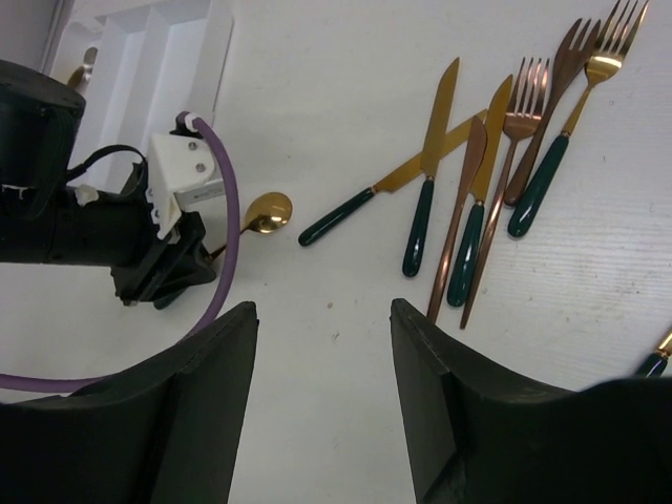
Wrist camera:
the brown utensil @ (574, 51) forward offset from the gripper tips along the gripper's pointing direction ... 246 millimeters
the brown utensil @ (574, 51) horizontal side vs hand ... right
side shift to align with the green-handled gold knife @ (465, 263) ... 104 millimeters to the right
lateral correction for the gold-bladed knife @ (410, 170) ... 68 millimeters to the right
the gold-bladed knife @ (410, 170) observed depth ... 357 millimeters
